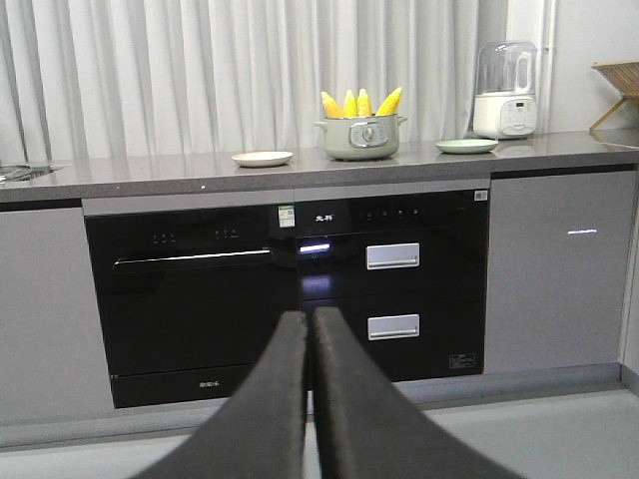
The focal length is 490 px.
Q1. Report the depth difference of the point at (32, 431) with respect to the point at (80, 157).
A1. -0.45 m

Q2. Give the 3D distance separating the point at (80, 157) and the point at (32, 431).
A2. 1.00 m

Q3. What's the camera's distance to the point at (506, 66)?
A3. 1.88 m

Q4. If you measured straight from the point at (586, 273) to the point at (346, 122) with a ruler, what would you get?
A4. 0.89 m

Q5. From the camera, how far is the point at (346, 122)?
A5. 1.48 m

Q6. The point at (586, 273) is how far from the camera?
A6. 1.56 m

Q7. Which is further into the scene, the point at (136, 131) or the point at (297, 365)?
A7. the point at (136, 131)

